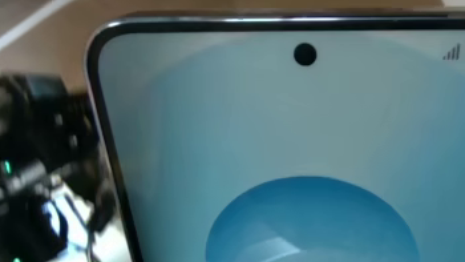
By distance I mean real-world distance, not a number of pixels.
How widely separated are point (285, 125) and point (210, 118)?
1.2 cm

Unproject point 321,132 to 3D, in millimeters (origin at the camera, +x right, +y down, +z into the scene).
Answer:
(14, 0, 68)

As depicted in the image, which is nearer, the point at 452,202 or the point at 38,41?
the point at 452,202

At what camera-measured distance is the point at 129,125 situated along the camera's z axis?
0.075 m

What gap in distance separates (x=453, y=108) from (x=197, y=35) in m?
0.040

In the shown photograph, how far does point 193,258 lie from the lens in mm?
84

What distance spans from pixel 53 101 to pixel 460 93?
0.380 m

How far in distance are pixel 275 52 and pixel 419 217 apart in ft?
0.122

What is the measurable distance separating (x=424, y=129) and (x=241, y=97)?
1.15 inches

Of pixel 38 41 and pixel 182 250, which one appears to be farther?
pixel 38 41

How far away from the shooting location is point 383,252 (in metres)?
0.074

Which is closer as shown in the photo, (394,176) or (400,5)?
(394,176)

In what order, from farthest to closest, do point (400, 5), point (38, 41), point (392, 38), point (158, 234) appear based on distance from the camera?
1. point (400, 5)
2. point (38, 41)
3. point (158, 234)
4. point (392, 38)

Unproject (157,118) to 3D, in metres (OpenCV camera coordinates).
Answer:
(-0.012, -0.002, 0.073)

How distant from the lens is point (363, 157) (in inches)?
2.68

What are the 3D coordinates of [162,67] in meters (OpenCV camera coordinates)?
(-0.010, -0.010, 0.070)

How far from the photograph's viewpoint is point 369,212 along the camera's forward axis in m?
0.072

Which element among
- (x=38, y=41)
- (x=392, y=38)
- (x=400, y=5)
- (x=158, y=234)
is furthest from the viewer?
(x=400, y=5)

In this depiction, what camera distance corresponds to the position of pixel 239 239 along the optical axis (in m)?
0.080

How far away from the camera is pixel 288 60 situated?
0.065 m

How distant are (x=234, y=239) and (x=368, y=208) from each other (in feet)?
0.084

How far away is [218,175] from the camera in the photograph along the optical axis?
7.5cm

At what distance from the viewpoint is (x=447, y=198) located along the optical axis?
0.067 metres
